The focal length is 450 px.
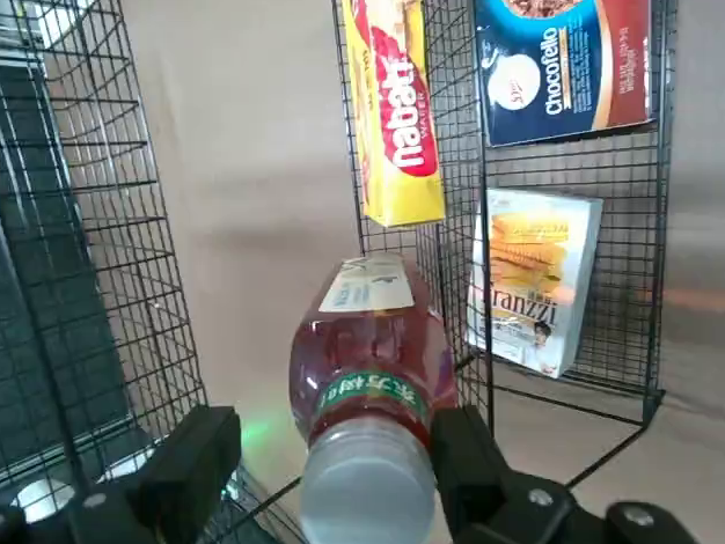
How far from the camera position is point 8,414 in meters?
1.337

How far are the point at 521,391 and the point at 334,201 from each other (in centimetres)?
33.2

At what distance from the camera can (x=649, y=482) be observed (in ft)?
1.344

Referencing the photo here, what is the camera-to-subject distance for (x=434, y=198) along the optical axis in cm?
25.6

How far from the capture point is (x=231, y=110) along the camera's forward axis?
718 mm

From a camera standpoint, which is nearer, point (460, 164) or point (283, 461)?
point (460, 164)

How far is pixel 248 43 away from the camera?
652 millimetres

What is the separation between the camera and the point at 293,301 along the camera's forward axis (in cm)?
72.9

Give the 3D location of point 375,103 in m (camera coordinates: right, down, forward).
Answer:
(0.008, -0.094, 0.251)

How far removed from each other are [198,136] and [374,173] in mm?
647

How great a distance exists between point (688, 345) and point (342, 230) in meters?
0.401

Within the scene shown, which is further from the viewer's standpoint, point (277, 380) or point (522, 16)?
point (277, 380)

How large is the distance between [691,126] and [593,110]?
8.0 cm

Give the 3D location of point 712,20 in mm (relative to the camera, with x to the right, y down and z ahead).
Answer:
(242, -174, 309)

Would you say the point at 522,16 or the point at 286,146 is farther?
the point at 286,146

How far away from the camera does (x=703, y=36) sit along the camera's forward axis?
31.4 centimetres

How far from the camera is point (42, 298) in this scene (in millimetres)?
1351

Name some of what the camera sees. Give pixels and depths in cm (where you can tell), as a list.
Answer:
- Chocofello box [563,63]: 32.3 cm
- yellow-and-red packet [396,109]: 24.0 cm
- Oriental Leaf beverage [366,388]
- Franzzi packet [534,282]: 38.8 cm
